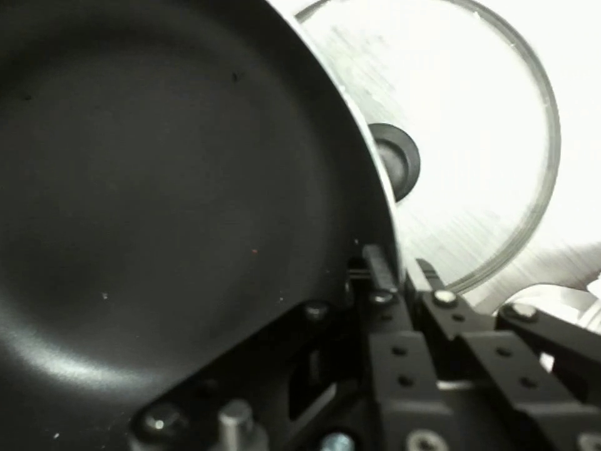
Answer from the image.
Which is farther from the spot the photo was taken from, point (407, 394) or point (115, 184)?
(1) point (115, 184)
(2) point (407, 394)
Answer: (1)
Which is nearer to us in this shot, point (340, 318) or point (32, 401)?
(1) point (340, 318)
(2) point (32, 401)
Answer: (1)
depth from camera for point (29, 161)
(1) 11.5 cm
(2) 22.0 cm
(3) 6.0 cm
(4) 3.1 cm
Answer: (2)
